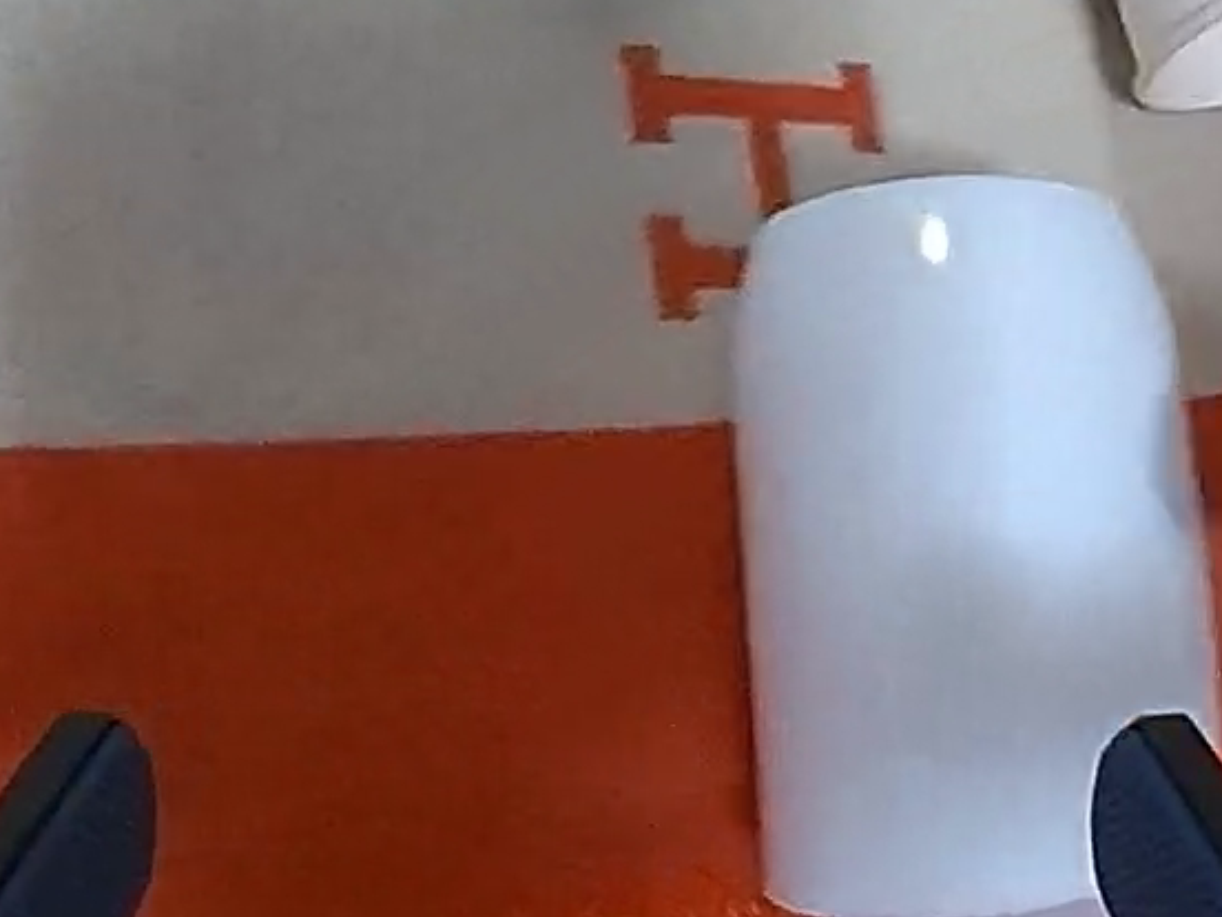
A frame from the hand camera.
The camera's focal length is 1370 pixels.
Edge to edge, how wide is the white plastic cup at pixel <964, 444>, in inches? -> 2.4
